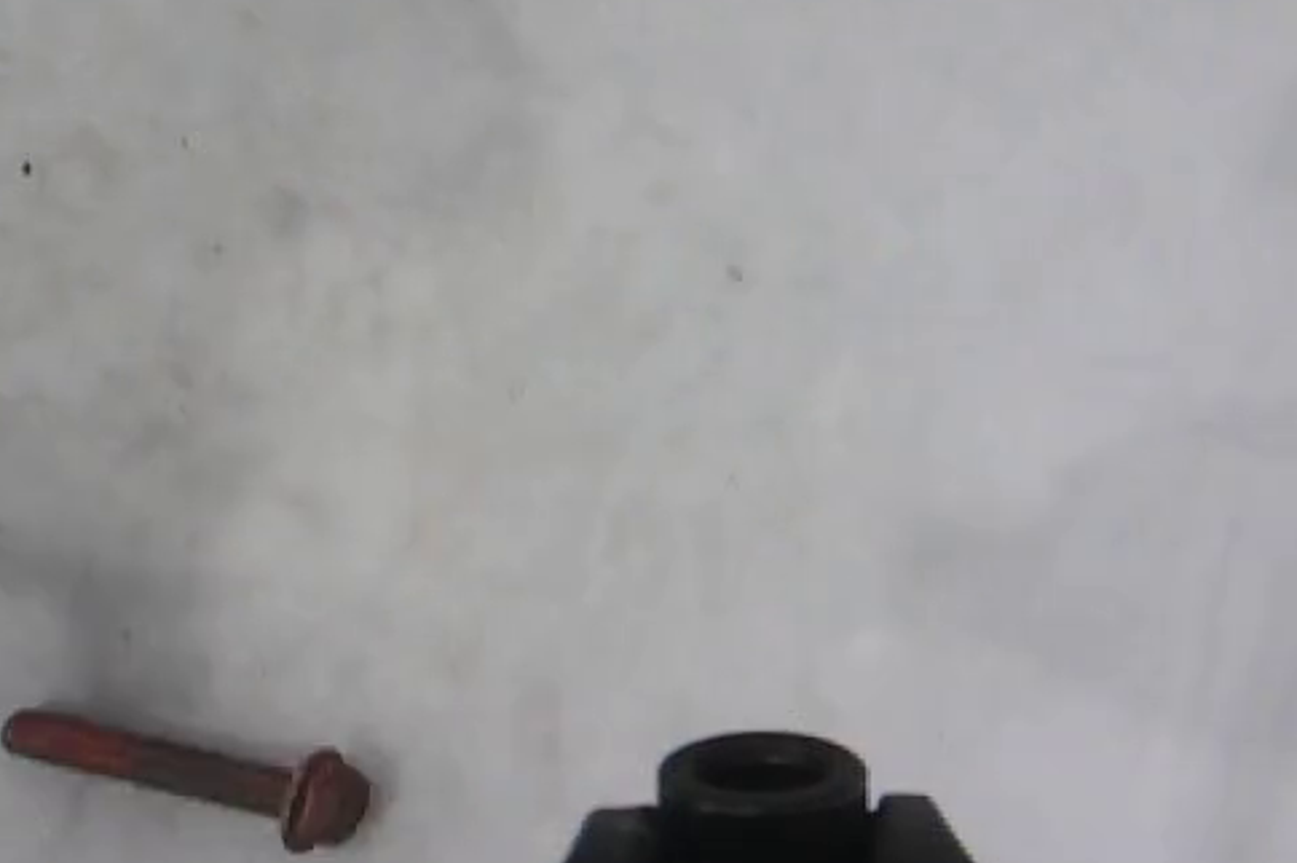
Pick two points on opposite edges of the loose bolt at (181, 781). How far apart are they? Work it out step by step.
Actual size: about 6.8 cm
Opposite edges: (29, 760), (369, 808)
Size in pixels = sqrt((369 - 29)^2 + (808 - 760)^2) = 343 px
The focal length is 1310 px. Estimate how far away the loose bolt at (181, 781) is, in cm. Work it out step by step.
Depth = focal length * actual size / size in pixels = 1310 * 6.8 / 343 = 26.0 cm
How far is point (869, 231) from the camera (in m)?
0.248
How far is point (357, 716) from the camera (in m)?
0.256
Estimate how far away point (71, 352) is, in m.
0.262
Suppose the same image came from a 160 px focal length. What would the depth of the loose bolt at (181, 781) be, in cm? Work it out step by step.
Depth = focal length * actual size / size in pixels = 160 * 6.8 / 343 = 3.2 cm
